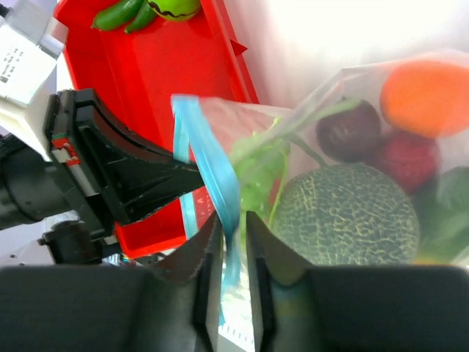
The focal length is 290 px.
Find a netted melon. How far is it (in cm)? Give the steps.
Position in the image: (342, 214)
Edges: (275, 214), (415, 214)
Apparent size = 415 - 275 = 140 px
True size: about 9.5 cm
Depth = focal length * true size / apparent size = 290 * 9.5 / 140 = 19.7 cm
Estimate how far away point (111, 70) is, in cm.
52.6
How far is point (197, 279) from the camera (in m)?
0.062
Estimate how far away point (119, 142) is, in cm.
19.5
